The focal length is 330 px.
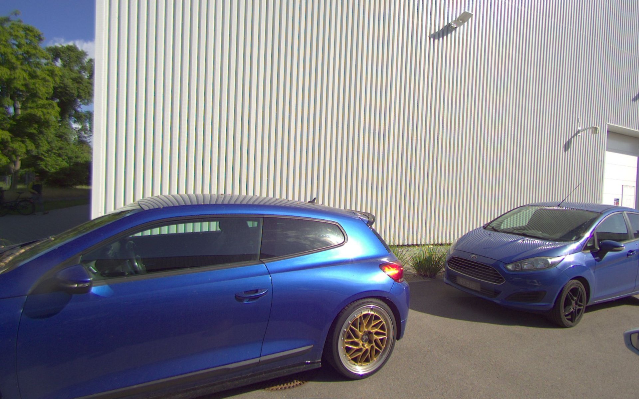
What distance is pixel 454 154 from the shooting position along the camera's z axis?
30.8 feet

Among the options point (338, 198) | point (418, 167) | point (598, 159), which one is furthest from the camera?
point (598, 159)

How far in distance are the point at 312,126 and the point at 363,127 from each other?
54.0 inches

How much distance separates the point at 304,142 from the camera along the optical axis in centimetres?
740

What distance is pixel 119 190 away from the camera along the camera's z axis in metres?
5.96

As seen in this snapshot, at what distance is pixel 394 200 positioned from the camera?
337 inches

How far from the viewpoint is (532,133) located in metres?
10.8

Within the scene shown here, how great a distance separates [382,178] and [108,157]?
5.87m

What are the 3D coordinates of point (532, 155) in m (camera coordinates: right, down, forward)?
(6.95, -1.47, 10.82)

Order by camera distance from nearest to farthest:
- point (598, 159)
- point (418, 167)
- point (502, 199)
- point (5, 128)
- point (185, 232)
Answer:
point (185, 232), point (418, 167), point (502, 199), point (598, 159), point (5, 128)

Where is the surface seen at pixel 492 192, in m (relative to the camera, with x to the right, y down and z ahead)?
(5.23, -0.28, 10.08)

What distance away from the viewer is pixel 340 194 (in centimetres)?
785

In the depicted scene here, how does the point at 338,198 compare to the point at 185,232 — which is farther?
the point at 338,198

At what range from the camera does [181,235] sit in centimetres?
226

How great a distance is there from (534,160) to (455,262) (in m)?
8.34

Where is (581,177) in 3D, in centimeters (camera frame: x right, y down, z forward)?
(961, -88, 1211)

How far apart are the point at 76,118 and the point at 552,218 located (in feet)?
212

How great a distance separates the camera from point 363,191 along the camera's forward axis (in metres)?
8.11

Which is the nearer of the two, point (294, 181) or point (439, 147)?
point (294, 181)

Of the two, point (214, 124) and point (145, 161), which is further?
point (214, 124)

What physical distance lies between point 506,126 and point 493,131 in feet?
2.00

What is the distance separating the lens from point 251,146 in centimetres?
691

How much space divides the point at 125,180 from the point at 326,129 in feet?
14.0
